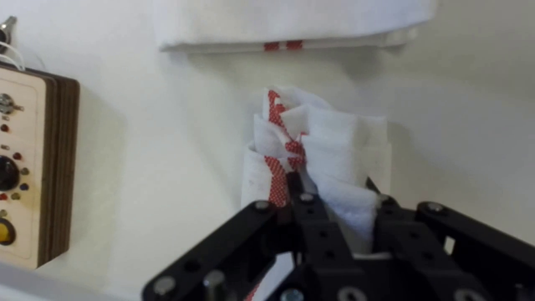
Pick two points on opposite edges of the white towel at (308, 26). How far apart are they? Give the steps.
Real span ≈ 15.1 cm
Edge pixels: (154, 26), (415, 26)
Apparent span = 415 − 154 = 261 px
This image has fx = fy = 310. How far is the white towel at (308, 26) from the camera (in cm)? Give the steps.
Distance = focal length × real span ÷ apparent span = 310 × 15.1 ÷ 261 = 17.9 cm
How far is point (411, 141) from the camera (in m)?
0.193
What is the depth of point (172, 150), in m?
0.228
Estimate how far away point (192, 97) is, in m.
0.217
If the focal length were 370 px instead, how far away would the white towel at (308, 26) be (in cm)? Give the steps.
Distance = focal length × real span ÷ apparent span = 370 × 15.1 ÷ 261 = 21.4 cm
